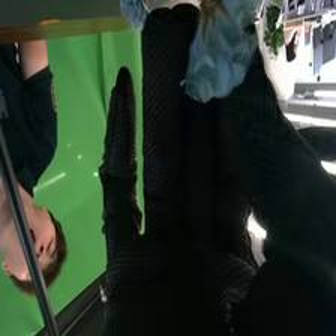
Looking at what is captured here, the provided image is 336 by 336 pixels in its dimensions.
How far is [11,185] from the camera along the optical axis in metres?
0.341

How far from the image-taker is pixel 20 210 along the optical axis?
35.8 cm

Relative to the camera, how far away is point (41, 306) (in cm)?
41.0

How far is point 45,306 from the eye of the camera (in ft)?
1.369
